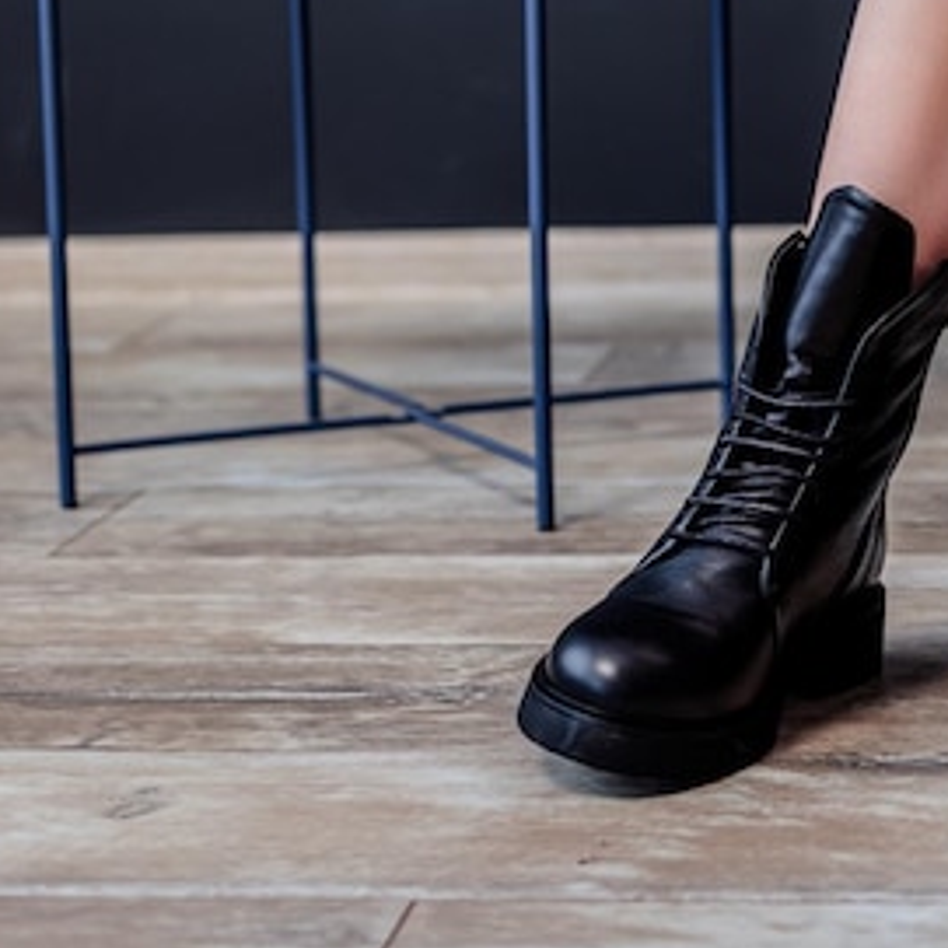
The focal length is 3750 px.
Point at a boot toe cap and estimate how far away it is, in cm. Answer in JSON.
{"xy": [655, 662], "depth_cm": 157.7}
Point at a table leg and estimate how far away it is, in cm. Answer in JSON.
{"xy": [536, 92], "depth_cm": 193.0}
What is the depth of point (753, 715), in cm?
160.1
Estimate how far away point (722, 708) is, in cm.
158.6
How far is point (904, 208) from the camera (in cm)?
166.0
